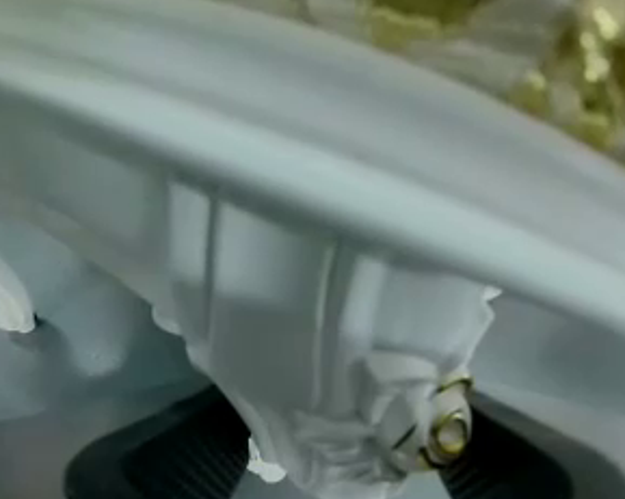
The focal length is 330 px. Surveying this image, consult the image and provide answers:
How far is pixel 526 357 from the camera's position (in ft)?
1.32

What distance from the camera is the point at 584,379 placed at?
389 mm

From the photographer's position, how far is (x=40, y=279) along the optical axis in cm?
37.6

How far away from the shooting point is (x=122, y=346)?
35.9 centimetres

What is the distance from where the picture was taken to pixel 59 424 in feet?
0.97

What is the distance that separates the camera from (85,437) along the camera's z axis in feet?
0.97

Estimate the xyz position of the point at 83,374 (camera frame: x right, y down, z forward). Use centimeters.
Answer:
(-26.5, 14.7, 33.1)

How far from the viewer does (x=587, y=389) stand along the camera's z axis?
1.251 ft

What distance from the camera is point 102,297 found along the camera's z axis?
0.38 meters

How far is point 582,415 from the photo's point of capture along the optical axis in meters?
0.36

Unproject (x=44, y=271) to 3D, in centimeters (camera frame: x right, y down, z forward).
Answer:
(-36.6, 3.5, 38.4)
